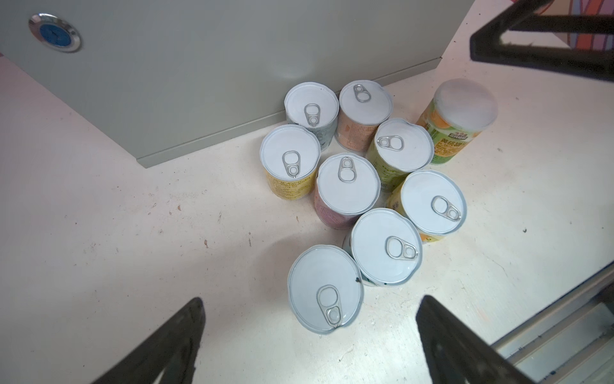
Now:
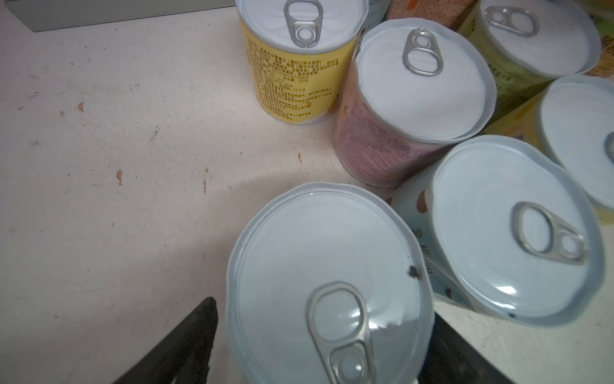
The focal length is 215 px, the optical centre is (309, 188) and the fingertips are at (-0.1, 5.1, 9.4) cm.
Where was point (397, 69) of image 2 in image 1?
[335, 181]
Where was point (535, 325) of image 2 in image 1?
[393, 285]
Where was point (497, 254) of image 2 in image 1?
[379, 260]
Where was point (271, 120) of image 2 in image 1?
[279, 199]
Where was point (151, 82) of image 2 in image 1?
[212, 187]
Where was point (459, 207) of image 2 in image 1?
[364, 242]
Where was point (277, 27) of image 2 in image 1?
[280, 169]
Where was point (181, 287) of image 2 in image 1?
[246, 296]
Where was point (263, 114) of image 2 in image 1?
[275, 197]
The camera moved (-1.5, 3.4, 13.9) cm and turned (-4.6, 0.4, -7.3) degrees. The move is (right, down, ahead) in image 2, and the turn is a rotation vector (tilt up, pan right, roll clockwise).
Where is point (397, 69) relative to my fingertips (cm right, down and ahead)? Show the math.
In image 1: (335, 181)
Lens distortion: small, but non-square pixels can throw off triangulation
Depth by eye ≈ 11.4 cm
Right of the camera ≈ 4.7 cm
Down from the camera ≈ -5.9 cm
From the fingertips = (right, down, depth) − fingertips = (4.7, -5.9, 11.4) − (-0.1, 5.1, 9.4) = (4.8, -11.0, 2.0) cm
Would closing now pinch that exact spot? no
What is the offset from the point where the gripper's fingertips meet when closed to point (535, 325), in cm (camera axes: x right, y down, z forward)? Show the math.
In image 1: (393, 285)
Lens distortion: small
Corrected for the turn = (393, 285) rotated by (4.6, -0.4, 7.3) degrees = (377, 274)
Parallax in x = 377 − 535 = -158 px
Pixels from centre = 377 − 309 = 68 px
Depth = (focal length × move right − pixels from centre × move ahead) ÷ parallax = (215 × (-1.5) − 68 × 13.9) ÷ (-158) = (-322.5 − 945.2) ÷ (-158) = -1267.7 ÷ (-158) = 8.0 cm
Right of the camera ≈ 8.5 cm
Down from the camera ≈ 4.8 cm
From the fingertips = (right, down, depth) − fingertips = (8.5, 4.8, 8.0) − (-0.1, 5.1, 9.4) = (8.6, -0.3, -1.4) cm
Would closing now pinch that exact spot? no
